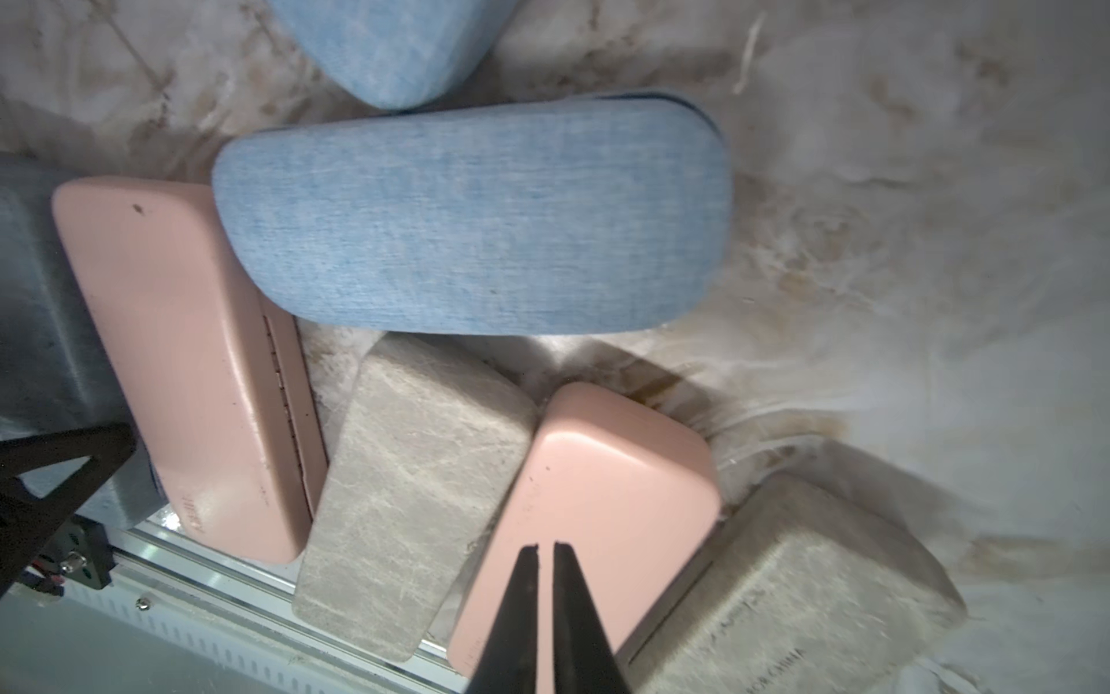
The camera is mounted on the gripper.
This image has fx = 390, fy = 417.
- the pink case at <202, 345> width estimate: 7.4 centimeters
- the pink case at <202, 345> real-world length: 15.7 centimeters
